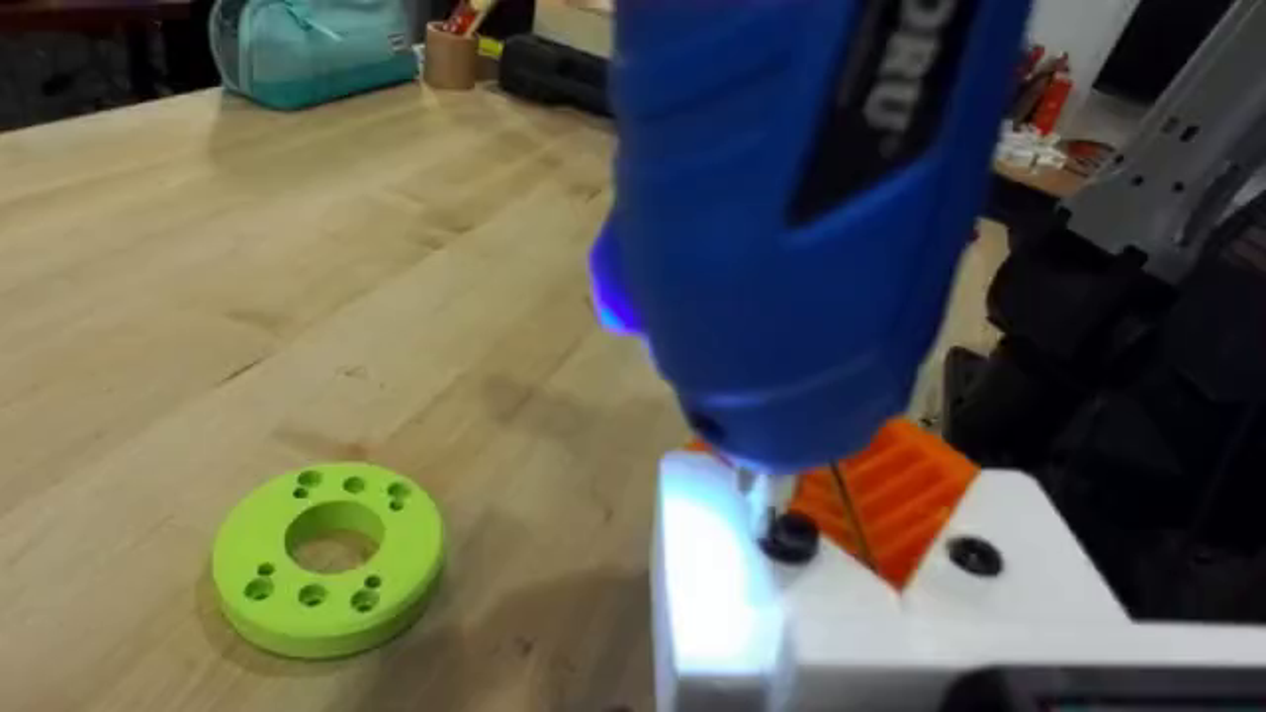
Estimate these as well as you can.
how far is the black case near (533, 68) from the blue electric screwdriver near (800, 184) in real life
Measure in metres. Approx. 0.845 m
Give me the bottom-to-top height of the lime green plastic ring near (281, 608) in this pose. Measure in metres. Approx. 0.021 m
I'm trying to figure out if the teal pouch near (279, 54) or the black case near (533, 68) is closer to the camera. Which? The teal pouch
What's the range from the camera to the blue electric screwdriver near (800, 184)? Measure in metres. Approx. 0.077 m
